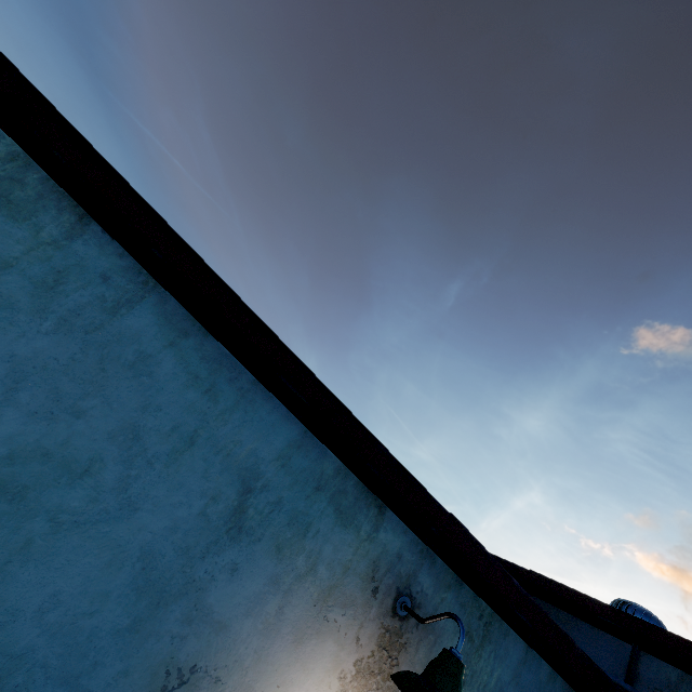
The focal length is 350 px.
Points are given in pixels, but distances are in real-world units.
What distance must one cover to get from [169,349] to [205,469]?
70 centimetres

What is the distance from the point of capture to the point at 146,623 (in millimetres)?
1700

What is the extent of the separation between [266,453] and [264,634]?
963mm

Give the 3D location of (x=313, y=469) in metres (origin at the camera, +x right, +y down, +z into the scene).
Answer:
(-0.21, 0.79, 2.20)

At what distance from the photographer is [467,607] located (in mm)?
2523

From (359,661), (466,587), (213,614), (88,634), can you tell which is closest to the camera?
(88,634)

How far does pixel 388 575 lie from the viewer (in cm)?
230

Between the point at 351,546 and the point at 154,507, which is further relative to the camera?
the point at 351,546

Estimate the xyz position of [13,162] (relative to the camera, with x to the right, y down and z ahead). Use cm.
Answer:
(-172, -95, 179)

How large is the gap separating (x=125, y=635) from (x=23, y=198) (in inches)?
87.9

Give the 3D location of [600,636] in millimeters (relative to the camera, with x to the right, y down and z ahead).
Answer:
(2829, 3225, 3844)

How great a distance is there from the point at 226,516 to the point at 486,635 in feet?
7.08

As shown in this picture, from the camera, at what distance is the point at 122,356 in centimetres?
185

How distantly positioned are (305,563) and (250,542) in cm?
37

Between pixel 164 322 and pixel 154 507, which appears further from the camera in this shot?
pixel 164 322

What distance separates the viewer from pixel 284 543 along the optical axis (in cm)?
205

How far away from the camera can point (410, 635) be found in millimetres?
2291

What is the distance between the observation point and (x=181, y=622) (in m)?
1.76

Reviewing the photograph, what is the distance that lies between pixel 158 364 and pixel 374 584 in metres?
1.92

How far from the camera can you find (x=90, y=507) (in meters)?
1.68

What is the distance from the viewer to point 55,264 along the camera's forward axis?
179 centimetres

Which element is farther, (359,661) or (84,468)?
(359,661)

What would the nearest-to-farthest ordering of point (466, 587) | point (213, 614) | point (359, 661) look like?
point (213, 614) < point (359, 661) < point (466, 587)
